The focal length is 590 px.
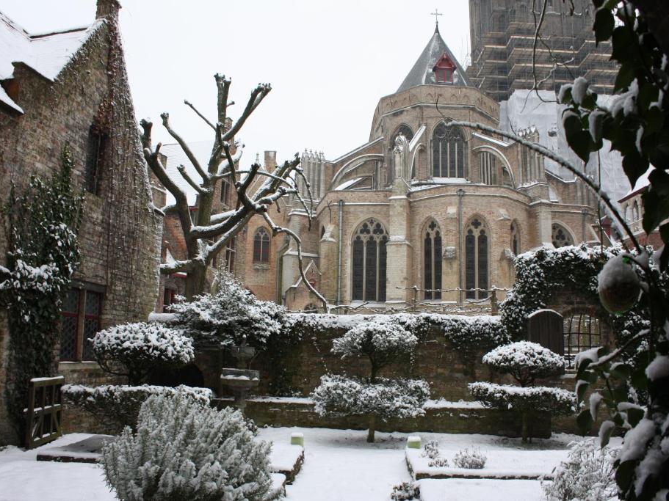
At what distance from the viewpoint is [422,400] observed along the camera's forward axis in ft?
39.6

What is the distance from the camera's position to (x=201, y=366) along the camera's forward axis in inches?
533

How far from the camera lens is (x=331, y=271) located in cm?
3077

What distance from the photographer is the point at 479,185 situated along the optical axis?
29.2 metres

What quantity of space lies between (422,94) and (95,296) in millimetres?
27924

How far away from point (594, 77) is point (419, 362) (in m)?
39.2

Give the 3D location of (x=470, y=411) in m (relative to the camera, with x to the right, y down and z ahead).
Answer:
(2.98, 3.53, 12.91)

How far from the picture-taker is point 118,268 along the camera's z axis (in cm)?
1273

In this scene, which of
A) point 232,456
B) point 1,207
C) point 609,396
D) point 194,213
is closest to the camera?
point 609,396

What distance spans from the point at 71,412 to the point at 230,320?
3542 millimetres

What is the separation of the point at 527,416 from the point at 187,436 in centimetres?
929

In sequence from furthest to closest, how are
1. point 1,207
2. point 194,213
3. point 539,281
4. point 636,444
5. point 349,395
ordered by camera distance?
1. point 194,213
2. point 539,281
3. point 349,395
4. point 1,207
5. point 636,444

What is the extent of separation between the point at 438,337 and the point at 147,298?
7.14 m

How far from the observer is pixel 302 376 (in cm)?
1469

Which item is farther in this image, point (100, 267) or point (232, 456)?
point (100, 267)

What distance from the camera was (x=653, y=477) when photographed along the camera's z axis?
6.01ft

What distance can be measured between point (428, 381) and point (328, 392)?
3.71m

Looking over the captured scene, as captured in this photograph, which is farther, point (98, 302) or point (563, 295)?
point (563, 295)

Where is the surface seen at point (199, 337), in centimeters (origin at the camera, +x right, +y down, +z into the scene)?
(-296, 191, 1294)

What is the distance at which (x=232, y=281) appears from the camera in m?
14.4

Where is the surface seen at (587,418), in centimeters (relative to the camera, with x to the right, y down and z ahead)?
(102, 68, 236)

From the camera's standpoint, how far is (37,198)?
33.0ft
